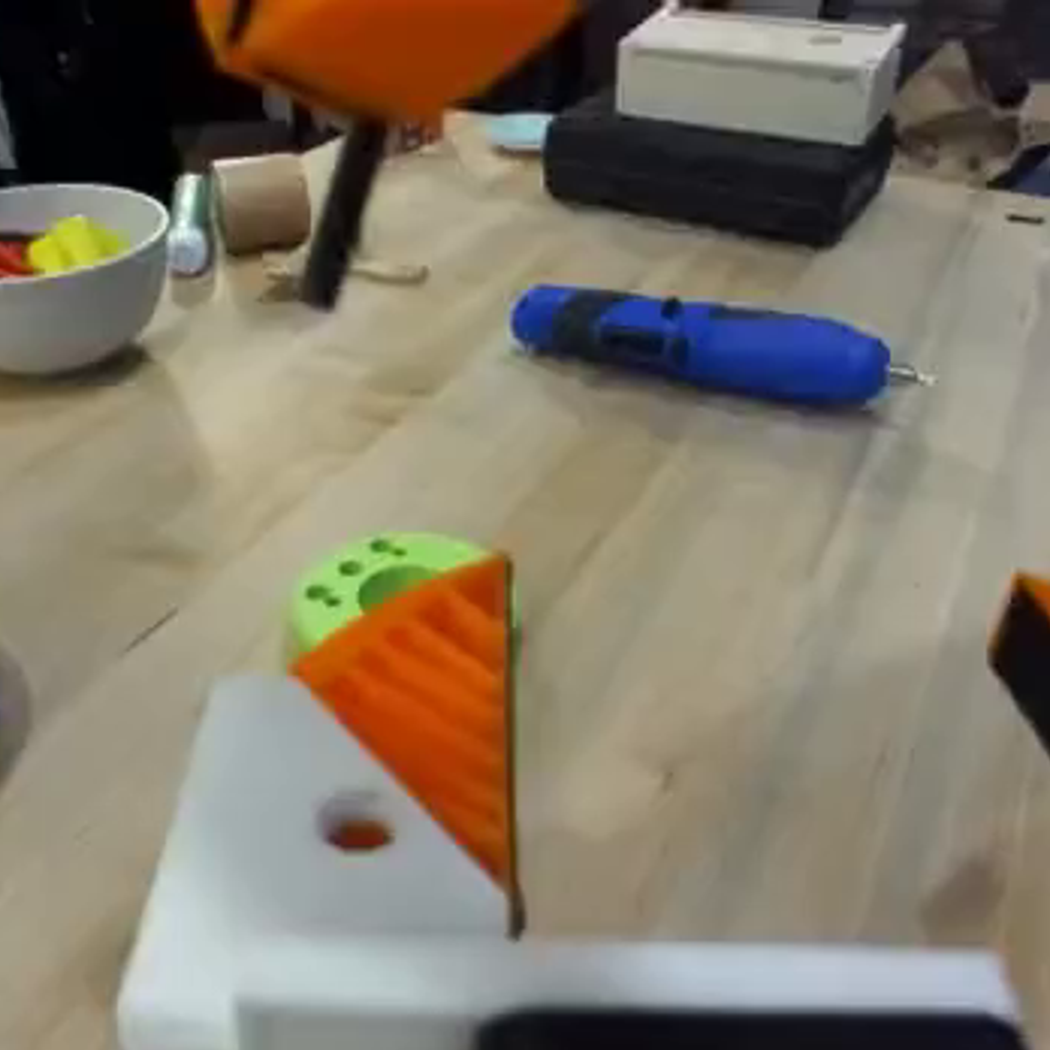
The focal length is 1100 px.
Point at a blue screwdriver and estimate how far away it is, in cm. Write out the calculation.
Pixel: (755, 351)
Endpoints: (511, 321), (926, 376)
Apparent size = √((926 − 511)² + (376 − 321)²) = 419 px
Real size ≈ 23.2 cm
Depth = focal length × real size ÷ apparent size = 1100 × 23.2 ÷ 419 = 60.9 cm
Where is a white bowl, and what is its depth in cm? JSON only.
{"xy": [25, 327], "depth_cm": 56.2}
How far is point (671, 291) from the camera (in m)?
0.712
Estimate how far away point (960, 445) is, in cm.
55.9
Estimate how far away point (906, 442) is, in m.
0.561
